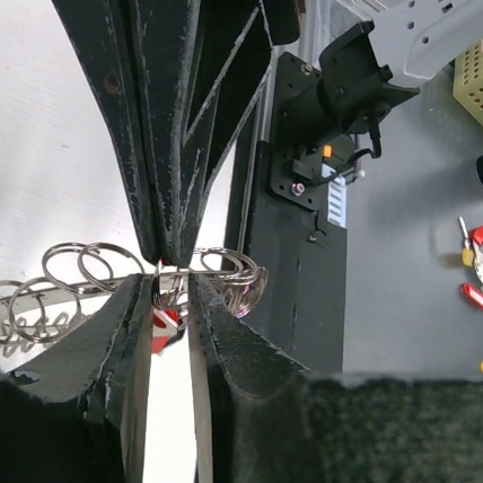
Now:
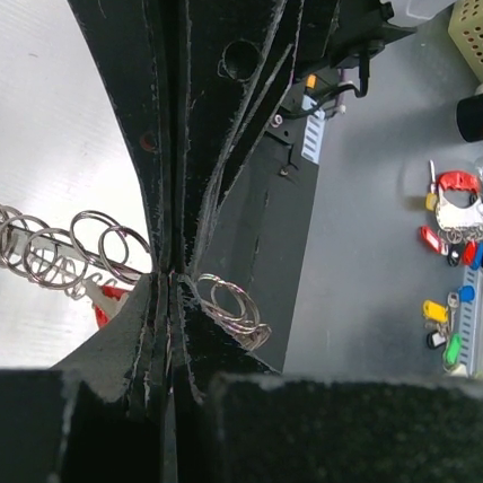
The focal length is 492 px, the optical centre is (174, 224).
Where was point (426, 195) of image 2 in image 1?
[461, 252]
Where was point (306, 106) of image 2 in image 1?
[325, 174]
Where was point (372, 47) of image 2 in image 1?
[379, 109]
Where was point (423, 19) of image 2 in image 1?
[423, 79]
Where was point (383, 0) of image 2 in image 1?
[380, 64]
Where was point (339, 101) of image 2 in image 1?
[357, 166]
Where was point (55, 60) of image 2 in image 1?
[86, 149]
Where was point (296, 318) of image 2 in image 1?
hidden
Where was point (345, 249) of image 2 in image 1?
[387, 312]
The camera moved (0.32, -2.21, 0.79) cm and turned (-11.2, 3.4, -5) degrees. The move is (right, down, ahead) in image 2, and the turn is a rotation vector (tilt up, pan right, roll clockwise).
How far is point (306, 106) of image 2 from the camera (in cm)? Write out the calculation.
Same point in image 1: (325, 174)
Lens distortion: small
With the camera's turn undone = (325, 174) rotated by (11.2, -3.4, 5) degrees = (307, 88)
Parallax in y = 88 − 106 = -18 px
Pixels from centre = 88 − 224 = -136 px
Depth = (focal length × move down − pixels from centre × move ahead) ÷ parallax = (492 × (-2.21) − (-136) × 0.79) ÷ (-18) = (-1087.32 − (-107.44)) ÷ (-18) = -979.88 ÷ (-18) = 54.4 cm
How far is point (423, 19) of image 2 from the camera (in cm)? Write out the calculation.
Same point in image 1: (423, 79)
Lens distortion: small
With the camera's turn undone = (423, 79) rotated by (11.2, -3.4, 5) degrees = (421, -4)
Parallax in y = -4 − 19 = -23 px
Pixels from centre = -4 − 224 = -228 px
Depth = (focal length × move down − pixels from centre × move ahead) ÷ parallax = (492 × (-2.21) − (-228) × 0.79) ÷ (-23) = (-1087.32 − (-180.12)) ÷ (-23) = -907.2 ÷ (-23) = 39.4 cm
